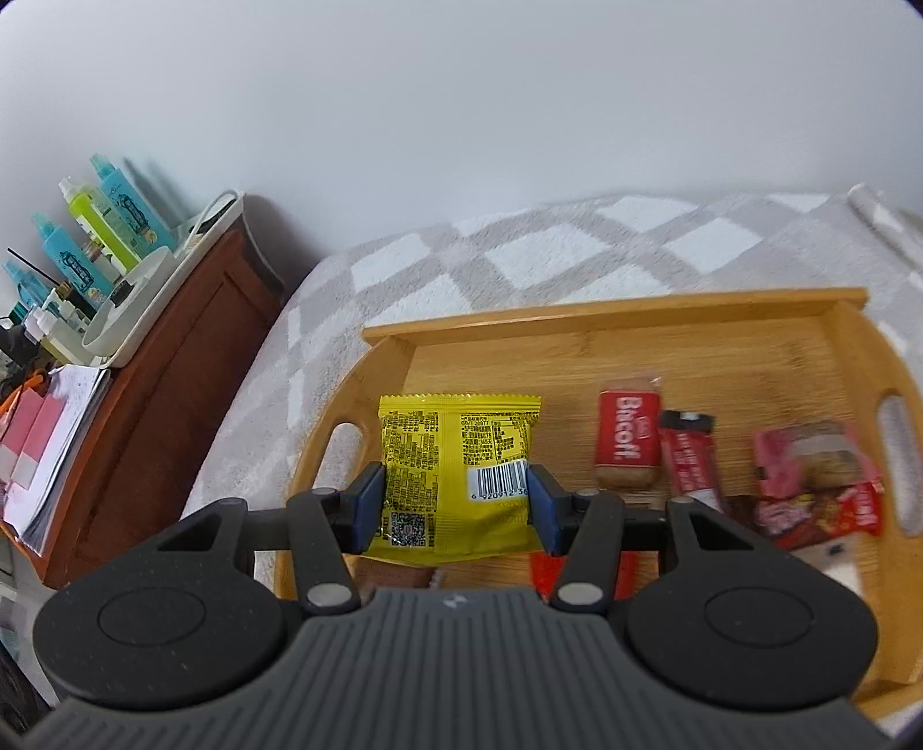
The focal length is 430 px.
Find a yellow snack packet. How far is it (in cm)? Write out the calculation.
Pixel: (455, 461)
Edge pixels: (453, 394), (453, 561)
Apparent size = 561 - 394 = 167 px
True size ≈ 5.5 cm
Distance from the camera = focal length * true size / apparent size = 430 * 5.5 / 167 = 14.2 cm
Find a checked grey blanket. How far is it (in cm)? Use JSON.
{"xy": [519, 248], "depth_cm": 39.0}
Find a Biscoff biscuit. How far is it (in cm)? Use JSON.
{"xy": [627, 438], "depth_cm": 21.1}
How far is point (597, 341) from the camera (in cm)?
26.6
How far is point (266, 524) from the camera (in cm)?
8.7
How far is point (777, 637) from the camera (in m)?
0.038
